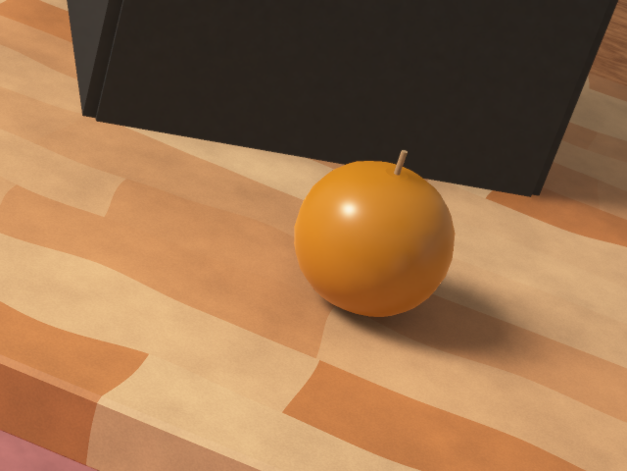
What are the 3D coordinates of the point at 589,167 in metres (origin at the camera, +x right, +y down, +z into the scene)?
(0.163, -0.040, 0.791)

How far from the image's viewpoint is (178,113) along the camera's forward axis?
2.152 ft

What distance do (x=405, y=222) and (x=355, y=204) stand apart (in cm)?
2.1

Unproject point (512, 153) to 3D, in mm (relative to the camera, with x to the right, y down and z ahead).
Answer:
(105, -43, 707)

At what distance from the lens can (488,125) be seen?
2.281 feet

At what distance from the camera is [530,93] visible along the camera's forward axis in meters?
0.691

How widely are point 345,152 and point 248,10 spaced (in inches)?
3.71

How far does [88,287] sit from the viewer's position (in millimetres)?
514

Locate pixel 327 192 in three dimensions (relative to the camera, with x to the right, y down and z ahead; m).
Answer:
(0.006, -0.017, 0.533)

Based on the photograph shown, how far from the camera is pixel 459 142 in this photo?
697 millimetres

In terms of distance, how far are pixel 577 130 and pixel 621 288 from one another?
0.211m

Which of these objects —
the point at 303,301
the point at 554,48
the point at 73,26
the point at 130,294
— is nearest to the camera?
the point at 130,294

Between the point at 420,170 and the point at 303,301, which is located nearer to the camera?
the point at 303,301

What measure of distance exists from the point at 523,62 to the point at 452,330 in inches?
7.01

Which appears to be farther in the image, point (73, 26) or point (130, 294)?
point (73, 26)

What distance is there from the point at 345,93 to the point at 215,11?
0.263 feet

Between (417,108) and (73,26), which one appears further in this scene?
(73,26)

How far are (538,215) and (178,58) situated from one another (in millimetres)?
207

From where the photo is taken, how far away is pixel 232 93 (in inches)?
25.85

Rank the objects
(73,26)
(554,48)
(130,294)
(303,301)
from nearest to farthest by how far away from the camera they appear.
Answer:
(130,294), (303,301), (554,48), (73,26)

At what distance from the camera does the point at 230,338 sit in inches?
20.13

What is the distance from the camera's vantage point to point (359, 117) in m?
0.677

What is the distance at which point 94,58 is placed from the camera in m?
0.639
